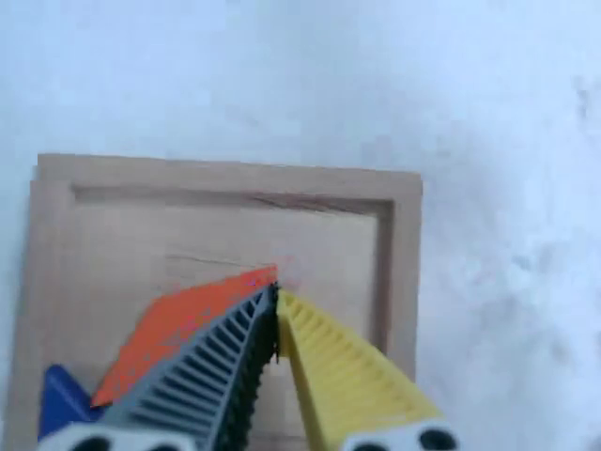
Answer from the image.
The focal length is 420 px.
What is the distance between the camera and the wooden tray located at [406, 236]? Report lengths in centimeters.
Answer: 14.9 centimeters
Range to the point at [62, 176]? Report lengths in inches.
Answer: 5.6 inches
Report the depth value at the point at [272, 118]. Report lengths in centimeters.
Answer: 15.3 centimeters
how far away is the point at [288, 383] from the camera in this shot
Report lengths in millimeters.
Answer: 144 millimeters
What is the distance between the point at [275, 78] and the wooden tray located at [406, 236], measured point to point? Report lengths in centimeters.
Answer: 7.4 centimeters
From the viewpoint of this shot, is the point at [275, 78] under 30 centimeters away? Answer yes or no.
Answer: Yes
